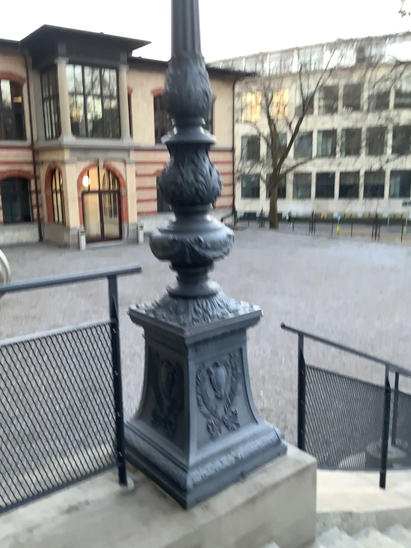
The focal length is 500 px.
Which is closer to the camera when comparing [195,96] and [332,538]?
[195,96]

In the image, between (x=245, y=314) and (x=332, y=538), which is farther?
(x=332, y=538)

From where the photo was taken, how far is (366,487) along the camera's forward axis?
3.50 metres

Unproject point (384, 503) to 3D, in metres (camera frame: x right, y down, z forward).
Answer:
(1.21, 1.54, 3.39)

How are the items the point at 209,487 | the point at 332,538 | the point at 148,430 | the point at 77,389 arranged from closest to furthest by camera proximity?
the point at 77,389 → the point at 209,487 → the point at 148,430 → the point at 332,538

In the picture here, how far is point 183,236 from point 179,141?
40 cm

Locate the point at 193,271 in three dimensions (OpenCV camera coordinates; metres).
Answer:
(-0.05, -0.01, 2.21)

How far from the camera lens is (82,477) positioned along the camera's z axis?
2297mm

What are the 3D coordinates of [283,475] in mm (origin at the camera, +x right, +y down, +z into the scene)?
(363, 939, 2349)

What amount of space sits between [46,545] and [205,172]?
1.62m

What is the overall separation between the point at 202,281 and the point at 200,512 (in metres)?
0.99

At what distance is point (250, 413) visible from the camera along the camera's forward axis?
248 cm

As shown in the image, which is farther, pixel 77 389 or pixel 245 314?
pixel 245 314

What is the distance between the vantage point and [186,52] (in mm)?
2068

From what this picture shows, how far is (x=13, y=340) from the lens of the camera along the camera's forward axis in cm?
189

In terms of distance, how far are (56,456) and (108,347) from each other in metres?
0.49

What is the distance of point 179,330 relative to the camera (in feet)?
6.98

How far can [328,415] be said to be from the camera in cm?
313

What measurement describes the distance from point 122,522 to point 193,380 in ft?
2.10

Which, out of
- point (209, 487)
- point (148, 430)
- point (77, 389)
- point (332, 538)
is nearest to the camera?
point (77, 389)

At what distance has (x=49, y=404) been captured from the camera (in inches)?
79.4

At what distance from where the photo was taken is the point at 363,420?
342 cm

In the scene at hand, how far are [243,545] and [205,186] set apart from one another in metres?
1.60
